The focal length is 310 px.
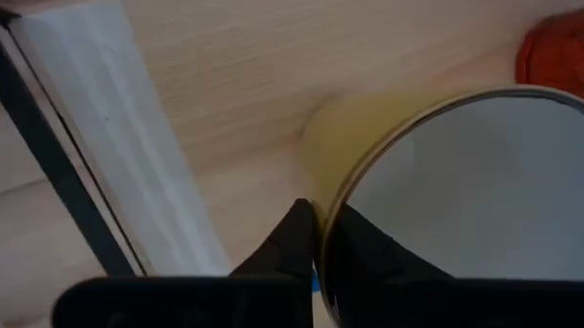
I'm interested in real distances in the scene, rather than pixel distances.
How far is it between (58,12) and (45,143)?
0.066m

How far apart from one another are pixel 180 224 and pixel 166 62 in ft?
0.320

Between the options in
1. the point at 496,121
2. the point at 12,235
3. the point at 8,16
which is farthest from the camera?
the point at 12,235

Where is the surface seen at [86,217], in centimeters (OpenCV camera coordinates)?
(-9.8, 2.5, 14.8)

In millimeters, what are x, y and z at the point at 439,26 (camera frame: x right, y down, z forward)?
(98, -91, 207)

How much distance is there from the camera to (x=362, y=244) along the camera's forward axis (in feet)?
0.236

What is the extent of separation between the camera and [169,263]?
0.202m

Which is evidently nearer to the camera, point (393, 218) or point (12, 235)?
point (393, 218)

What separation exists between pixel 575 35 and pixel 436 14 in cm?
8.6

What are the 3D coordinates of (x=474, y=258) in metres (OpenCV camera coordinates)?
(0.076, 0.040, 0.130)

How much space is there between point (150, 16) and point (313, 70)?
93mm

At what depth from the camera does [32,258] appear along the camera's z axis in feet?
1.018

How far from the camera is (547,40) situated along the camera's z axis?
0.211 metres

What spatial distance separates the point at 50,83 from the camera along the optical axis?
155 mm

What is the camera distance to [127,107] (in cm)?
16.9

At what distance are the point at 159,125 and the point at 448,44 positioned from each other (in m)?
0.195

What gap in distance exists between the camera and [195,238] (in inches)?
7.94

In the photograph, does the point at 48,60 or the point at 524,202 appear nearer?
the point at 524,202

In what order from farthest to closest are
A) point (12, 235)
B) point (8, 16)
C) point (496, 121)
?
point (12, 235)
point (8, 16)
point (496, 121)

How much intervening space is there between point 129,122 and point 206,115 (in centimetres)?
4.2

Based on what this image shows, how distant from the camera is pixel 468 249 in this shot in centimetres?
13.0

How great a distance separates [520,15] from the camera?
22.3 centimetres

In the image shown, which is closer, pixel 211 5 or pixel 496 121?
pixel 496 121
